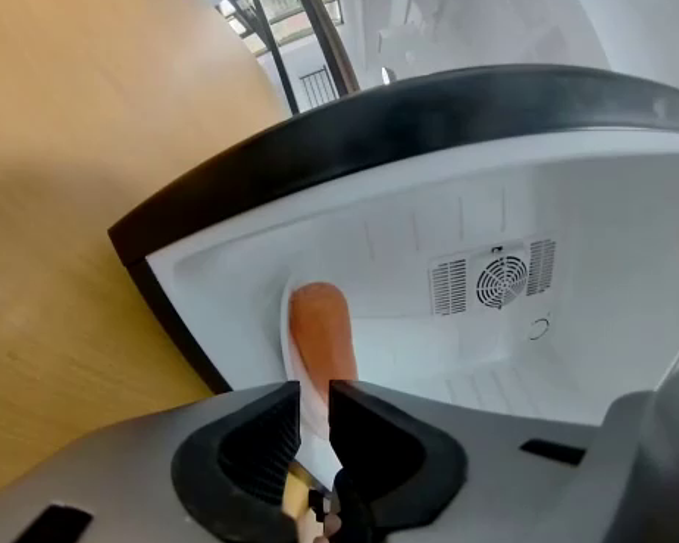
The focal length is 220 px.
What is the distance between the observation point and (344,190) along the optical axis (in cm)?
6.4

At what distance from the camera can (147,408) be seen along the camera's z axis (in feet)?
0.309

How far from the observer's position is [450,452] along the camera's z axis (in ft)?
0.157

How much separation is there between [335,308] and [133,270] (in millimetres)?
131

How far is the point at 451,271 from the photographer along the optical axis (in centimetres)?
29.2

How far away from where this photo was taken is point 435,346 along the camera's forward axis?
35.4 centimetres

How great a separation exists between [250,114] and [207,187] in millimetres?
365

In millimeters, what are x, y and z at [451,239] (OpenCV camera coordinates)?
(145, -41, 272)

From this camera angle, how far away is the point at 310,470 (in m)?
0.170

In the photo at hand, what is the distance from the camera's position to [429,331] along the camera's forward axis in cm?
34.2

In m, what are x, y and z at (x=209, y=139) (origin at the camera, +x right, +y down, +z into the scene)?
(-0.144, -0.152, 0.204)

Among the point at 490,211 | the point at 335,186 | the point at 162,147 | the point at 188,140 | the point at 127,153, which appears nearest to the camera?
the point at 335,186

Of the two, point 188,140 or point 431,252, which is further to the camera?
point 431,252

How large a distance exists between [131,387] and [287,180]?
147 mm

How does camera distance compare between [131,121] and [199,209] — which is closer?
[199,209]

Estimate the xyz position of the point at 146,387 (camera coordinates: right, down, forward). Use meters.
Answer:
(-0.118, 0.074, 0.098)

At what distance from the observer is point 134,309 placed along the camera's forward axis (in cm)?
10.4

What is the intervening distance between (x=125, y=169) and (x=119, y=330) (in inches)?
4.40

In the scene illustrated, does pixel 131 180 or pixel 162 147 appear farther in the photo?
pixel 162 147

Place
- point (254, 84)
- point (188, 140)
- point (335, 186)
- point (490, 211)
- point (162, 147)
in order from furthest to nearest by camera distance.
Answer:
1. point (254, 84)
2. point (490, 211)
3. point (188, 140)
4. point (162, 147)
5. point (335, 186)

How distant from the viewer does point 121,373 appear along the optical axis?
0.281 ft

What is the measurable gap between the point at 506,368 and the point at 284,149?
1.532 ft

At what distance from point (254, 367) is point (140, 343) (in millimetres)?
78
